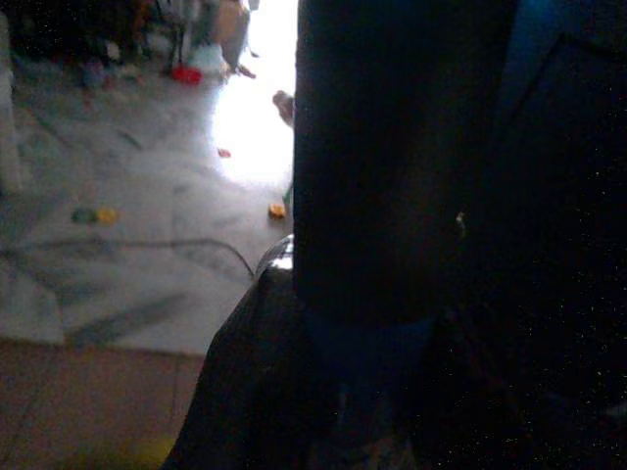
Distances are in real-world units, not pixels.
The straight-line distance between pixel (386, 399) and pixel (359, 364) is 11 mm.
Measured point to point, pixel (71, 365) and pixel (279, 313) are 1062 mm apart.
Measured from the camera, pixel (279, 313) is 65 mm away.
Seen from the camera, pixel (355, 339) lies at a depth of 60 mm.
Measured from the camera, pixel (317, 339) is 62 mm away.
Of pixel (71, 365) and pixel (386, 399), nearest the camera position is pixel (386, 399).
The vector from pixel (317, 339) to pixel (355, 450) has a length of 26 mm.
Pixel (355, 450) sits 72 mm from the camera.
